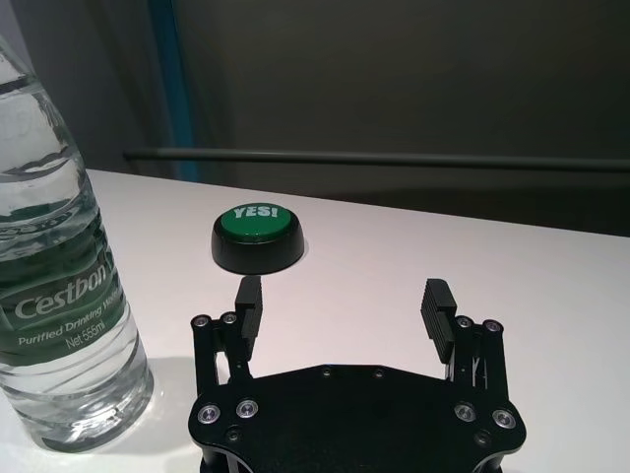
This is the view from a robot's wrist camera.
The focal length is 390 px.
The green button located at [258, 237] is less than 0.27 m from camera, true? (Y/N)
N
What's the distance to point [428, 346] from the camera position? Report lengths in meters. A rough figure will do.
Estimated at 0.28 m.
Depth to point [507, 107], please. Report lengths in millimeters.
I'd say 797 mm.
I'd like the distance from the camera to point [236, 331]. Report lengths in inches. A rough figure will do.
Estimated at 5 in.
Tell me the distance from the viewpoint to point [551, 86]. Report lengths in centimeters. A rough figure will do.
It's roughly 76 cm from the lens.
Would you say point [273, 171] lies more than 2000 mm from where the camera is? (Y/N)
N
